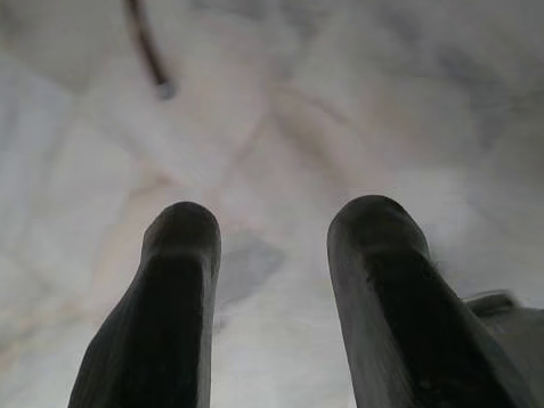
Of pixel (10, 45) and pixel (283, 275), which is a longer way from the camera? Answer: Pixel (10, 45), it's more distant.
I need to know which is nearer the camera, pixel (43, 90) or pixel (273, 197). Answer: I'd say pixel (273, 197).
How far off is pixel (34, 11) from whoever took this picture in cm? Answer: Estimated at 74.4 cm.
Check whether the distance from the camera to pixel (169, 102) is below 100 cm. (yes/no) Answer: Yes.
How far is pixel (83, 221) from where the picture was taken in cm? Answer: Looks like 70.1 cm.
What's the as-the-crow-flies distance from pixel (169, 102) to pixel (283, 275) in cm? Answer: Somewhere around 29.5 cm.
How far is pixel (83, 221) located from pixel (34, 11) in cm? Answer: About 35.7 cm, straight-line.
